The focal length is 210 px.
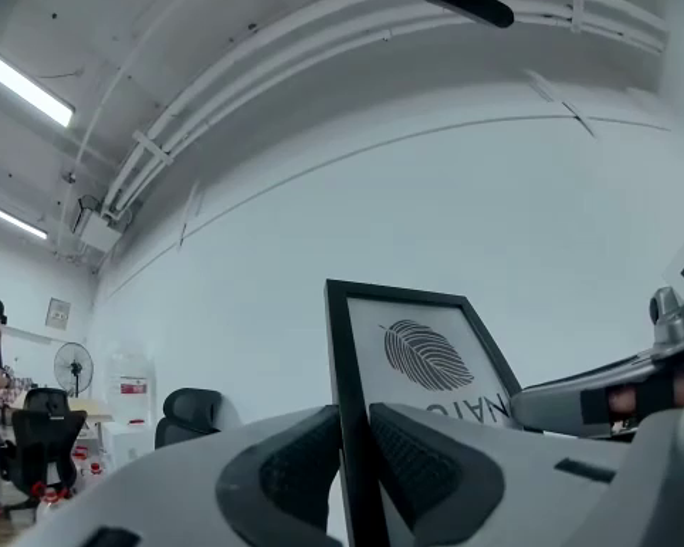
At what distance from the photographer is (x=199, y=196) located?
5.261ft

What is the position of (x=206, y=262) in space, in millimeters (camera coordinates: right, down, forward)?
(-808, -83, 1172)

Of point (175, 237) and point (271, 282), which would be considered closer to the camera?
point (271, 282)

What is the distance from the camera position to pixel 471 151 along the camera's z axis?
747mm

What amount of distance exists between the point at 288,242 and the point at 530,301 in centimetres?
90.8

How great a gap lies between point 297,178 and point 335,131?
15.00 inches

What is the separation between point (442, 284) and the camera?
605mm

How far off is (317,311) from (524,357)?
656 millimetres

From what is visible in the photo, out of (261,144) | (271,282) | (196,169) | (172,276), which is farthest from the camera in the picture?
(196,169)

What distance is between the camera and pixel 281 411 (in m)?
0.647

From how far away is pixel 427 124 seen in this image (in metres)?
0.900

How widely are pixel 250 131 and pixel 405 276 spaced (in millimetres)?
1956

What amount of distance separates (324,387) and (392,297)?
57.6 centimetres

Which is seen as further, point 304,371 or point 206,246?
point 206,246

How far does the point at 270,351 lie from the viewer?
2.481 ft

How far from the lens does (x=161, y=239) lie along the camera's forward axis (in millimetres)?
1704

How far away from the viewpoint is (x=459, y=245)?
2.066 feet

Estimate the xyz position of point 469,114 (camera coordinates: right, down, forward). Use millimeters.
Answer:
(598, -790, 835)

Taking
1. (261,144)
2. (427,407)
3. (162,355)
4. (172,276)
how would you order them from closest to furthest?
(427,407) → (162,355) → (172,276) → (261,144)

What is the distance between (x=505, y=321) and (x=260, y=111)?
8.220ft

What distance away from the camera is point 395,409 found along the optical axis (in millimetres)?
90

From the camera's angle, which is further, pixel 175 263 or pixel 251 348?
pixel 175 263

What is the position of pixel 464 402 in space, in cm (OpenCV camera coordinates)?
(8.7, 8.9, 12.1)
